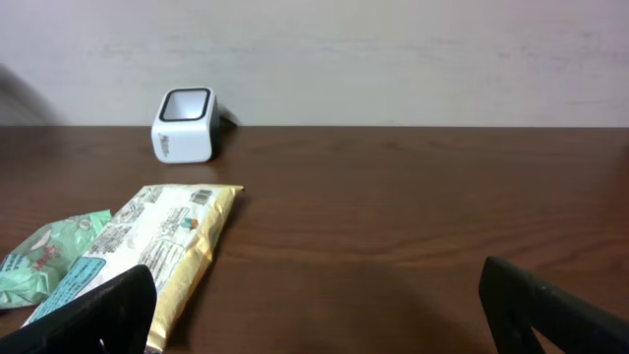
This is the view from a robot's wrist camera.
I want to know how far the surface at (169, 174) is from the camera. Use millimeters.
468 millimeters

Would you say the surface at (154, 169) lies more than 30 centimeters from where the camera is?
yes

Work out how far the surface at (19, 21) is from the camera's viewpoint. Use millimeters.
536 millimeters

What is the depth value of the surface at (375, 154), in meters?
0.499 meters

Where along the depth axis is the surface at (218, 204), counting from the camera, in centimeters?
34.3 centimeters

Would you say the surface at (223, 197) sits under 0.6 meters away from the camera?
yes

